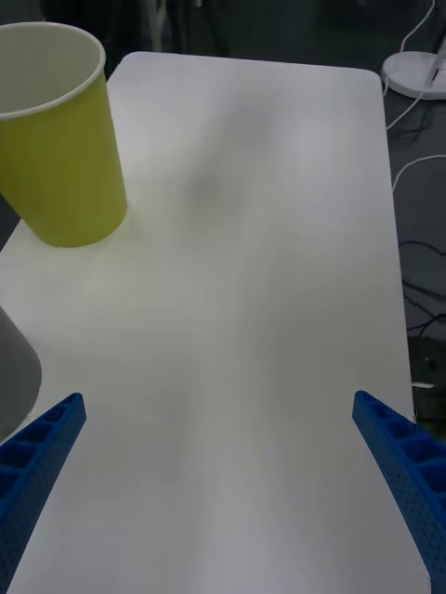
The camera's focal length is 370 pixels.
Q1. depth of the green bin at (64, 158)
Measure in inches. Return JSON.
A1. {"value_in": 16.7}

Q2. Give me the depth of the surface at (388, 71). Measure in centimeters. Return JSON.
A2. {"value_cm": 210.5}

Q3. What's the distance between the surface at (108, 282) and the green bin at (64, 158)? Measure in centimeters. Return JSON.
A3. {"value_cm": 17.6}

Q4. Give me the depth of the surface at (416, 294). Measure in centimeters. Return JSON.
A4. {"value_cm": 136.1}

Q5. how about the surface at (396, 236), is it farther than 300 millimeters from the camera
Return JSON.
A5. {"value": true}

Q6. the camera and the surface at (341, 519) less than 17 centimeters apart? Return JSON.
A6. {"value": false}

